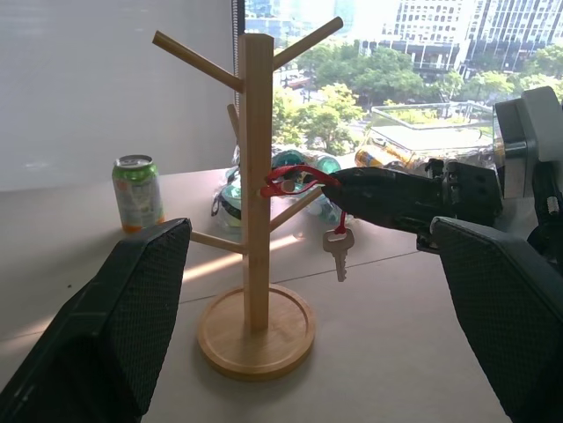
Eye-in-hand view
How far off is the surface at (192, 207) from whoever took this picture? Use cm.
It's roughly 57.6 cm from the lens.
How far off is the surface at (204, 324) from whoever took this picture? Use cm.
I'd say 34.6 cm.
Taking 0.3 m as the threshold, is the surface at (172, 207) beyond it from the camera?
yes
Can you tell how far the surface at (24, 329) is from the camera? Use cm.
It's about 33.8 cm away.
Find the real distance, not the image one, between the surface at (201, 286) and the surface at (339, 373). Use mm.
About 183 mm, straight-line.
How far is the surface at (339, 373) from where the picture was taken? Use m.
Around 0.307 m.
